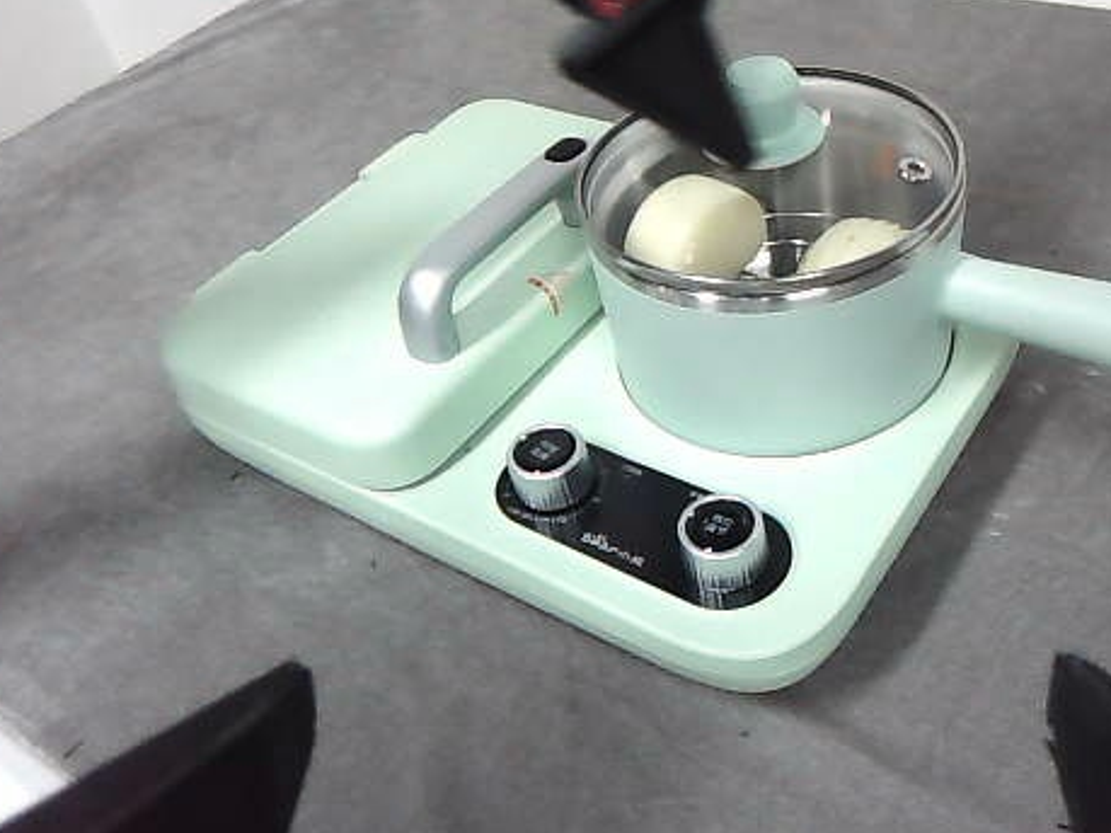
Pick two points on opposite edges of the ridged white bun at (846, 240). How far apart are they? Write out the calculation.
True size ~ 3.8 cm
Edge pixels: (805, 254), (896, 224)
Size in pixels = sqrt((896 - 805)**2 + (254 - 224)**2) = 96 px
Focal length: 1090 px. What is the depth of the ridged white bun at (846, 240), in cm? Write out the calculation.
Depth = focal length * true size / size in pixels = 1090 * 3.8 / 96 = 43.1 cm
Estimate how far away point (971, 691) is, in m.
0.425
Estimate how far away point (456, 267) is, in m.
0.461
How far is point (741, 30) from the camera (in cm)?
84.1
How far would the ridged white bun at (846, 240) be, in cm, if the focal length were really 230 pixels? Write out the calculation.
Depth = focal length * true size / size in pixels = 230 * 3.8 / 96 = 9.1 cm
